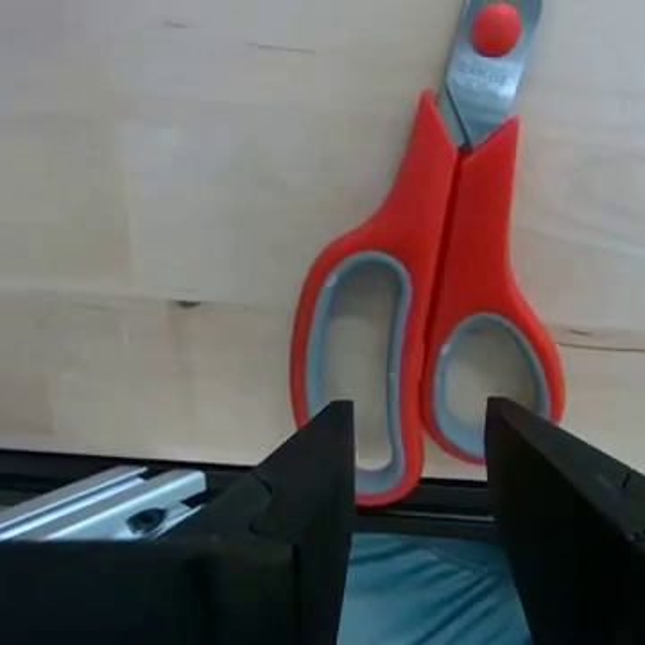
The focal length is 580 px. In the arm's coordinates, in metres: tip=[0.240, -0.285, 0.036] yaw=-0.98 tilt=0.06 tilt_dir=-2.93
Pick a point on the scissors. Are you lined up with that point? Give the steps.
Scissors: at (434, 235)
Going straight down, the gripper lands at: (419, 326)
Error right in the image ≈ 0.003 m
Error up in the image ≈ 0.024 m
Image right, in the arm's axes = (cos(yaw), sin(yaw)) = (cos(-0.98), sin(-0.98)) = (0.557, -0.830)
Image up, in the arm's axes = (-sin(yaw), cos(yaw)) = (0.830, 0.557)
Move = error right * image right + error up * image up = 0.003 * (0.557, -0.830) + 0.024 * (0.830, 0.557) = (0.022, 0.011) m
Goal = tip + move = (0.240, -0.285) + (0.022, 0.011) = (0.262, -0.274) m
Distance to move = sqrt(0.022^2 + 0.011^2) = 0.025 m
Lined up (within 0.02 m)? 0.025 >= 0.02, so no
